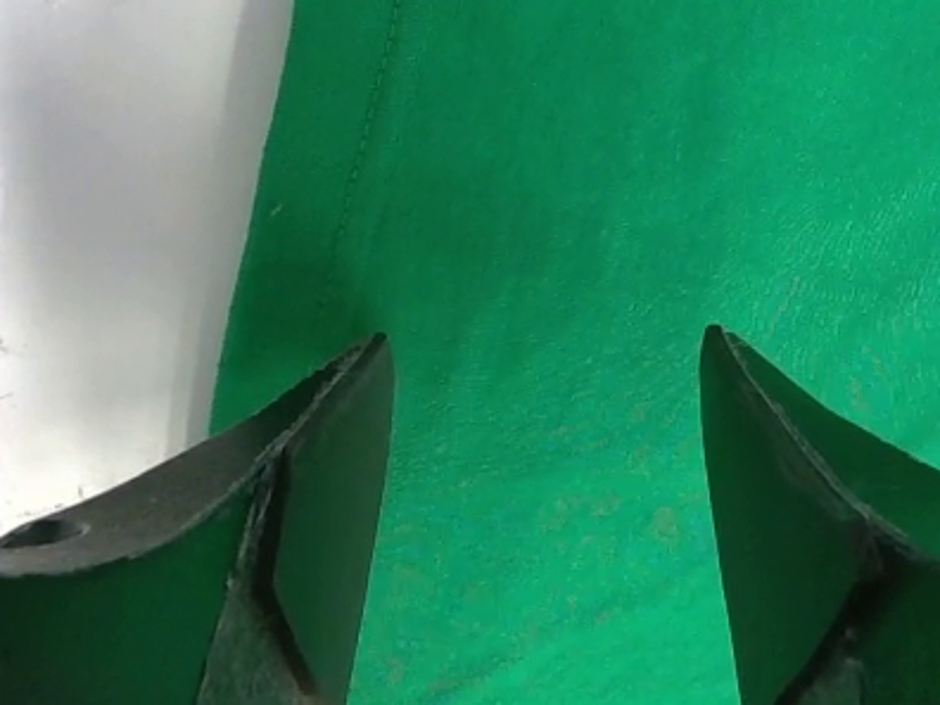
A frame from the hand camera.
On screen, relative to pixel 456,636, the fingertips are higher.
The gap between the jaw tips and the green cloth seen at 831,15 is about 86 mm.
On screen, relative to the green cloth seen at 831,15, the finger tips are lower.
